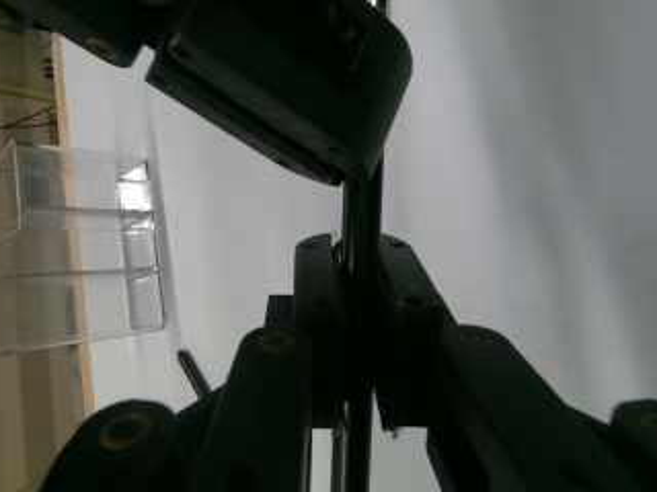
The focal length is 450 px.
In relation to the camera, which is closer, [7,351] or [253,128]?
[253,128]

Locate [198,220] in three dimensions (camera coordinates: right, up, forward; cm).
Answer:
(-8.3, 1.6, 28.0)

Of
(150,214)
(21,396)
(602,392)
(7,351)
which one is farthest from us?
(21,396)

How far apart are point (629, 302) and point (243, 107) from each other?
0.121 metres

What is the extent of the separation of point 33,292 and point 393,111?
256 millimetres

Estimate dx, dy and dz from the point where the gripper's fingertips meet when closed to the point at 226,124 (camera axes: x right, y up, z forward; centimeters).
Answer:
(-2.3, 3.1, -3.0)

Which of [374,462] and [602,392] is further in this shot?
[374,462]

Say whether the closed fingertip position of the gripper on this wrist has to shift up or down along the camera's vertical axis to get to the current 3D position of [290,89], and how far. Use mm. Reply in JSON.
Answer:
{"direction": "up", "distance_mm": 31}

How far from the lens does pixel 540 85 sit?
0.144 metres

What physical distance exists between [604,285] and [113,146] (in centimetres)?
35.8

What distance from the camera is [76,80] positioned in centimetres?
41.7

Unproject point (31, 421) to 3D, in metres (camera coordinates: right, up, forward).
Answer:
(-0.839, -0.497, 1.207)

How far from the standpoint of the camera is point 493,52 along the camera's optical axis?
154 millimetres

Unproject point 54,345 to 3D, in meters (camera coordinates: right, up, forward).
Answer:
(-0.161, -0.059, 0.252)

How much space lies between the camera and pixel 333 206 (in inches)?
8.02

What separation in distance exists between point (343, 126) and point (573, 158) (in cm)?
9.9

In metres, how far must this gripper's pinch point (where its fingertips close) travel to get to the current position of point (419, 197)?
0.073

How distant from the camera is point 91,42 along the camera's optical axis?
82 millimetres

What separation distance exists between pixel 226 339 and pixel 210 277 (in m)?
0.039

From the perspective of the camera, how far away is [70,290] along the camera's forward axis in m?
0.264

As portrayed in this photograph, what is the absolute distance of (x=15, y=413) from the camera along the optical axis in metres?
1.184

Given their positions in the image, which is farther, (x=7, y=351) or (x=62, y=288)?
(x=62, y=288)

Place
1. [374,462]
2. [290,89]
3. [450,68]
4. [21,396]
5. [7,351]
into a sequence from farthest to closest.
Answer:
[21,396], [7,351], [374,462], [450,68], [290,89]

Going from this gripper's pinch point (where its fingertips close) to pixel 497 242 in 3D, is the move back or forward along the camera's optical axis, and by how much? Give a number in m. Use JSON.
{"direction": "forward", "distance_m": 0.041}

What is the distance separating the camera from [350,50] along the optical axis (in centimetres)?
6.9

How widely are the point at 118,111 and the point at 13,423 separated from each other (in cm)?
123.2

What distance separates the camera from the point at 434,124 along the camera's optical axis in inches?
6.65
